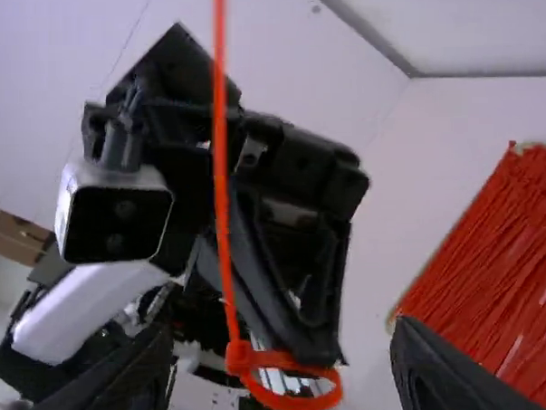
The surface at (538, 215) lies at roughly 460 mm from the camera.
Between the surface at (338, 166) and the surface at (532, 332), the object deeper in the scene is the surface at (532, 332).
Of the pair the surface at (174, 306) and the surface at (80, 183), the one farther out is the surface at (174, 306).
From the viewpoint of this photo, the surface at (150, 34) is 744 mm away.
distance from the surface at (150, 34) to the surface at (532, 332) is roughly 827 mm
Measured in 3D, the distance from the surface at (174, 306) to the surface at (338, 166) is 2019 mm.
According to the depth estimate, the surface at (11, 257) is 2579 mm from the camera.
